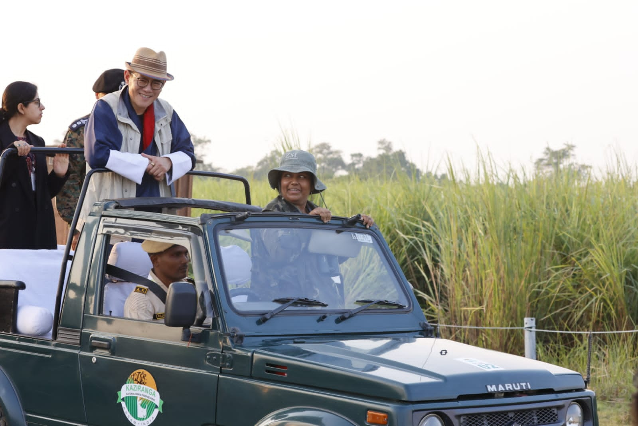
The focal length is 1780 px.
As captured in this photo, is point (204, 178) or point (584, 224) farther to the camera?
point (204, 178)

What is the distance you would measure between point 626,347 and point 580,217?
331 centimetres

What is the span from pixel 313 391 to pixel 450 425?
0.62 meters

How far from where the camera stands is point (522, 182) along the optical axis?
2133cm

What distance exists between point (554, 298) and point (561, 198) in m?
2.42

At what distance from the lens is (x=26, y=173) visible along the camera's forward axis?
44.3ft

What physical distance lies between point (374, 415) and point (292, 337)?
1499 mm

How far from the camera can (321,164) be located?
25.0 meters

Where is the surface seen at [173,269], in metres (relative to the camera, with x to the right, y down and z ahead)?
(-0.79, 0.30, 9.66)

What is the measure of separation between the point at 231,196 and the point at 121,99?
18.9 meters

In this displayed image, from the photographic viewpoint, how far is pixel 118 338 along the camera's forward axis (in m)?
9.10

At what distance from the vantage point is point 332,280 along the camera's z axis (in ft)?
31.3

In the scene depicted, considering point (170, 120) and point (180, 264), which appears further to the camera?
point (170, 120)

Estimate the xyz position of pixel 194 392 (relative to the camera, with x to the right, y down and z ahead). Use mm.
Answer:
(-581, 837, 8320)

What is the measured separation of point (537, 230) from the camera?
19.7 m

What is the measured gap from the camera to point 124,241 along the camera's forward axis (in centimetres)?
1007

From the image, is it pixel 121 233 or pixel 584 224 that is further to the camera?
pixel 584 224

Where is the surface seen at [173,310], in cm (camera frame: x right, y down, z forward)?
(-66, 44, 805)

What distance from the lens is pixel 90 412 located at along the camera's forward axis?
30.2 ft

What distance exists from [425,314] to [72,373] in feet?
38.6

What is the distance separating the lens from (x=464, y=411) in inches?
289

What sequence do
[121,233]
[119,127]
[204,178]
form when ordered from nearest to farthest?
[121,233]
[119,127]
[204,178]

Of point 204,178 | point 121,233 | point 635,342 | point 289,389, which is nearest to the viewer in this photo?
point 289,389
